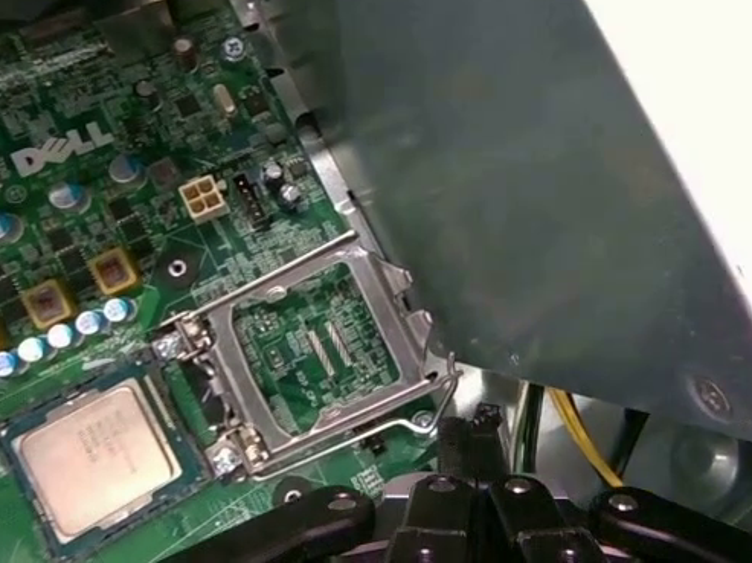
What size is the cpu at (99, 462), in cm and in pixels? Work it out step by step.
Real size ≈ 3.3 cm
Endpoints: (71, 405), (127, 517)
Size in the image = √((127 − 71)² + (517 − 405)²) = 125 px
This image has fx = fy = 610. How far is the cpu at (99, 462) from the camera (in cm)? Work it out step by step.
Distance from the camera = focal length × real size / size in the image = 610 × 3.3 / 125 = 16.1 cm
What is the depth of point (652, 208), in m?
0.066
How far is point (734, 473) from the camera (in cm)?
22.3
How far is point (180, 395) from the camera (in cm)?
17.0
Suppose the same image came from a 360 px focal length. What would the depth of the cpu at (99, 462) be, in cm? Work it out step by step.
Distance from the camera = focal length × real size / size in the image = 360 × 3.3 / 125 = 9.5 cm
